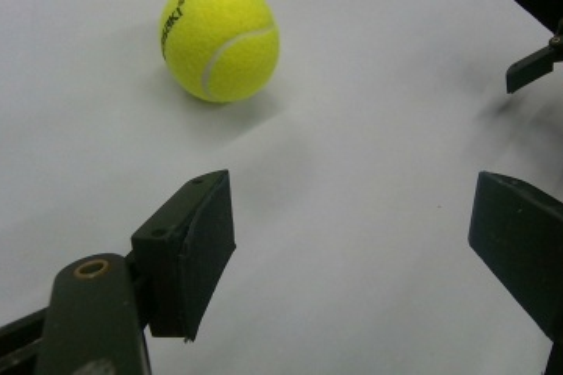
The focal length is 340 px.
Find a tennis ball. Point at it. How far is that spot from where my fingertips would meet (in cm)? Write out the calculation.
Where the fingertips would meet: pixel (347, 193), depth ≈ 11.2 cm
Tennis ball: pixel (216, 33), depth ≈ 16.4 cm
Forward = object depth - fingertip depth = 16.4 - 11.2 = 5.2 cm
Right of the fingertips ≈ -5.9 cm
Down from the fingertips ≈ -7.7 cm
Total distance = sqrt(forward^2 + right^2 + down^2) = sqrt(5.2^2 + (-5.9)^2 + (-7.7)^2) = 11.0 cm
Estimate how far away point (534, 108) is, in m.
0.342
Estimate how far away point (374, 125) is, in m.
0.255
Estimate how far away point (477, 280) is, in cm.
22.5
